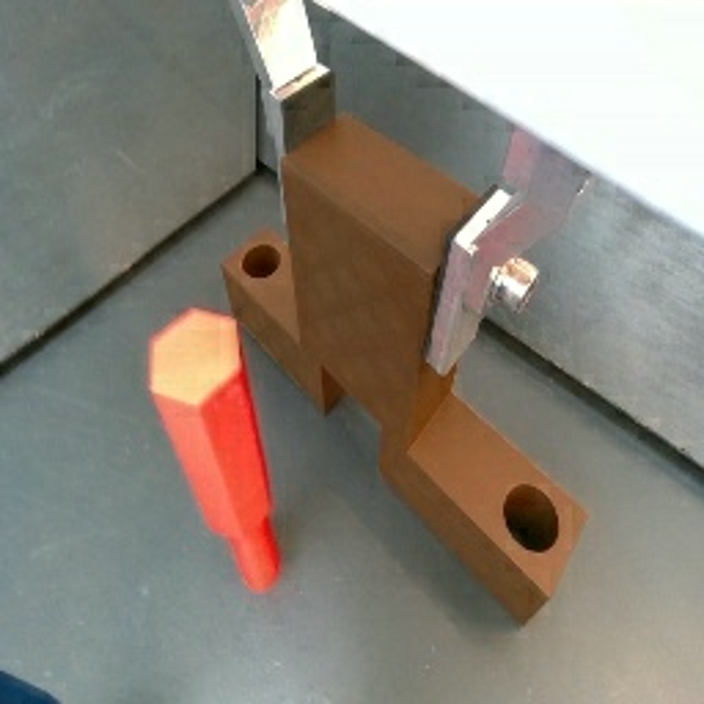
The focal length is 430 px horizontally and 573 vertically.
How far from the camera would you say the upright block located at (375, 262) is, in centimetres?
~13.8 centimetres

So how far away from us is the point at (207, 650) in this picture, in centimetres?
~16.0 centimetres

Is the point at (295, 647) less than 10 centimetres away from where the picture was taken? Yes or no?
No

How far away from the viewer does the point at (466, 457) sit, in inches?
~7.2 inches

